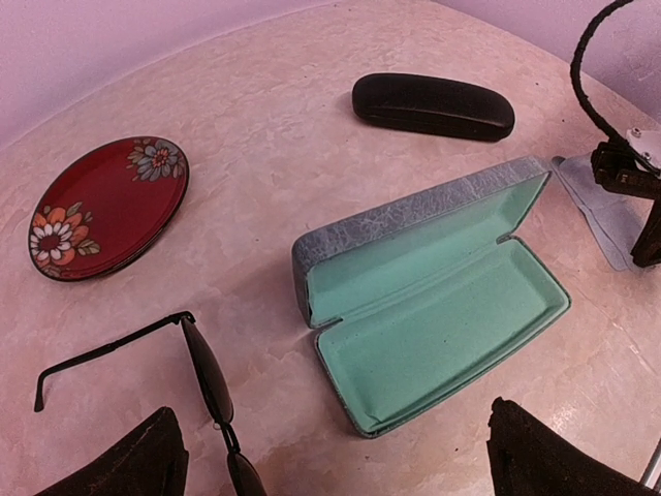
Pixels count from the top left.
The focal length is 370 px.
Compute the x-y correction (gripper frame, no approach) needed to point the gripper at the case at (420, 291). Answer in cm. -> right by 5.4 cm, down by 3.3 cm
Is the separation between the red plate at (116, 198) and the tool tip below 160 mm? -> no
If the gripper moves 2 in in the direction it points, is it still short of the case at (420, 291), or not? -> yes
